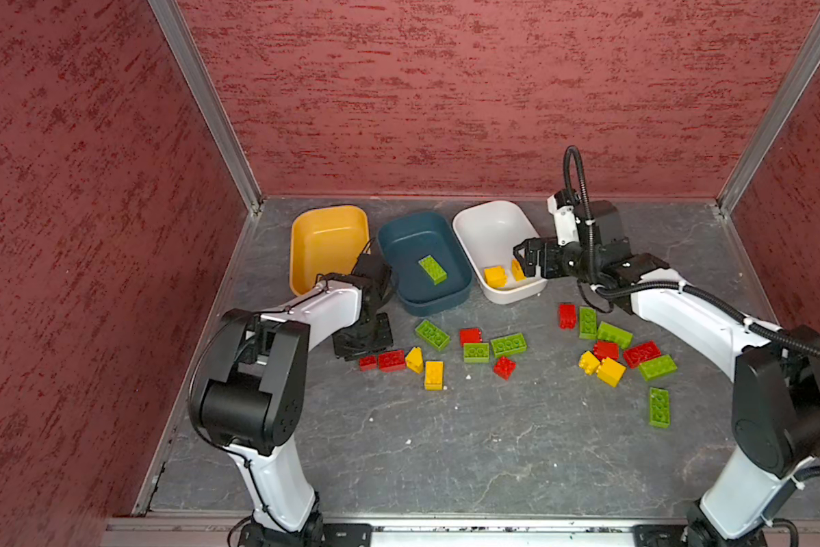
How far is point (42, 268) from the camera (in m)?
0.652
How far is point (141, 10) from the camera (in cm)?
85.6
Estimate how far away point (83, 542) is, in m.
0.727
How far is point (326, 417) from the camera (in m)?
0.889
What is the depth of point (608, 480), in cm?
82.7
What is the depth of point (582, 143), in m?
1.141
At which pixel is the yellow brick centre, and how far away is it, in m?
(495, 276), 1.053 m
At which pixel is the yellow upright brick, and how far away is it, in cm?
(434, 371), 93.9 cm
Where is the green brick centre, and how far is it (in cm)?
(515, 344), 96.5 cm
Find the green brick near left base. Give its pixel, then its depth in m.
(437, 275), 1.074 m
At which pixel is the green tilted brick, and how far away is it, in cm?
(426, 329), 98.8 cm
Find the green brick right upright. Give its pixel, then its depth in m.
(588, 316), 1.012 m
